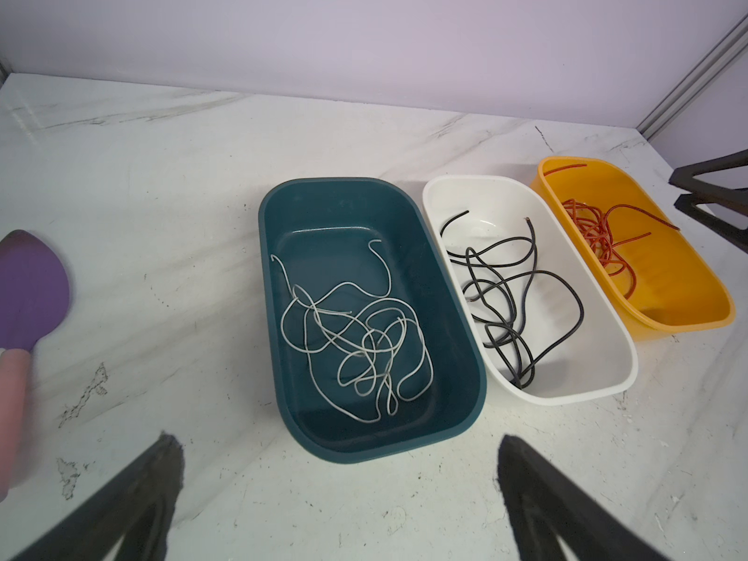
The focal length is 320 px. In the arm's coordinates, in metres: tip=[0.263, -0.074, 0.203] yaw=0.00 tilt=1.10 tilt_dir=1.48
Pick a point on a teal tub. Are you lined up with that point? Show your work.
Teal tub: at (340, 212)
Going straight down, the gripper lands at: (299, 496)
Gap right in the image ≈ 0.026 m
Gap up in the image ≈ 0.251 m
Image right, in the arm's axes = (cos(yaw), sin(yaw)) = (cos(0.00), sin(0.00)) = (1.000, 0.000)
Image up, in the arm's axes = (-sin(yaw), cos(yaw)) = (0.000, 1.000)
Move = gap right * image right + gap up * image up = 0.026 * (1.000, 0.000) + 0.251 * (0.000, 1.000) = (0.026, 0.251) m
Target = tip + move = (0.263, -0.074) + (0.026, 0.251) = (0.289, 0.177) m
Length of the move = sqrt(0.026^2 + 0.251^2) = 0.252 m
Lined up (within 0.02 m)? 0.252 >= 0.02, so no
